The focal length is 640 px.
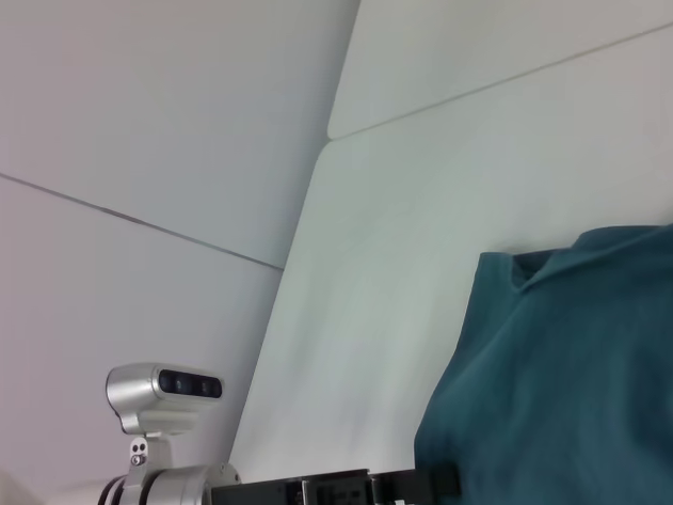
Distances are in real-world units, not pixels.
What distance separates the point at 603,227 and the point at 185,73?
55.1 cm

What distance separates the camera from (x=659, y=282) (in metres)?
0.360

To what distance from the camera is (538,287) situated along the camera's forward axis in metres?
0.423

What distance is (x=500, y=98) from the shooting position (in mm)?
543

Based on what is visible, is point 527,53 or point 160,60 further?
point 160,60

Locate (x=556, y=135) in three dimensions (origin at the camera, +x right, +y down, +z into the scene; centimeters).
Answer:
(16.0, -8.5, 47.2)

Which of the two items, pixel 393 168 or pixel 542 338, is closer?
pixel 542 338

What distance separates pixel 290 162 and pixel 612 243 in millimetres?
525

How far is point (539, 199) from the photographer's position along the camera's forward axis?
468 mm

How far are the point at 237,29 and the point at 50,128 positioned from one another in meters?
0.254

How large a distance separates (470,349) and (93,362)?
0.484 m

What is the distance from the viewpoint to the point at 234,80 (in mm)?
812

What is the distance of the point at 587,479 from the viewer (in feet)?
1.196

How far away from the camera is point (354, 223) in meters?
0.699

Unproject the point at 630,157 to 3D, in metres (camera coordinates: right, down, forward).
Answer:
(0.185, -0.060, 0.409)

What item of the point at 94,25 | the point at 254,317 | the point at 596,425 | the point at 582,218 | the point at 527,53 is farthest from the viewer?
the point at 254,317

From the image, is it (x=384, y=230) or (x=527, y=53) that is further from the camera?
(x=384, y=230)

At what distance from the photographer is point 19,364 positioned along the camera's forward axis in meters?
0.721

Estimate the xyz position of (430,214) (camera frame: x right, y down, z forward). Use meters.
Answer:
(0.084, -0.035, 0.580)

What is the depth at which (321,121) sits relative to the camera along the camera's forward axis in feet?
2.849

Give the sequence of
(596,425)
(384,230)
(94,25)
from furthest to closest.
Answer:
1. (94,25)
2. (384,230)
3. (596,425)

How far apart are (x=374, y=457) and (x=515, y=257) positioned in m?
0.210

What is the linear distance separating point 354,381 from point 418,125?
259 mm
